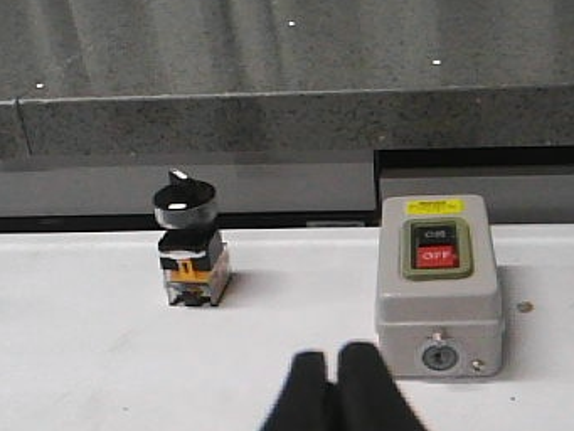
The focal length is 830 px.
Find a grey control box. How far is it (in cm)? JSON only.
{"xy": [440, 320], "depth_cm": 38.0}
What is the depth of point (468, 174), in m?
0.526
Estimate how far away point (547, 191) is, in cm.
52.4
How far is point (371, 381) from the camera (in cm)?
10.0
